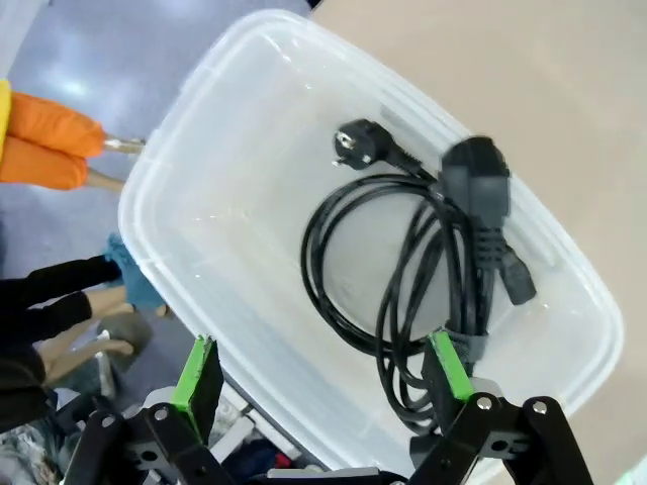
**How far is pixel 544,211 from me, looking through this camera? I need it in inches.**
7.2 inches.

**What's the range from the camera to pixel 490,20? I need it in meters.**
0.262 meters.

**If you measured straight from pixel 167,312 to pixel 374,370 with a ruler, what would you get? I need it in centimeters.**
142.8 centimeters.

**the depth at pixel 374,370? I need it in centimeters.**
32.0 centimeters.

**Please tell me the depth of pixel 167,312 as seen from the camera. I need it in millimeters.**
1525 millimeters.

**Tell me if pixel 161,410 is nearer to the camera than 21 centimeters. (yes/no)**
Yes.

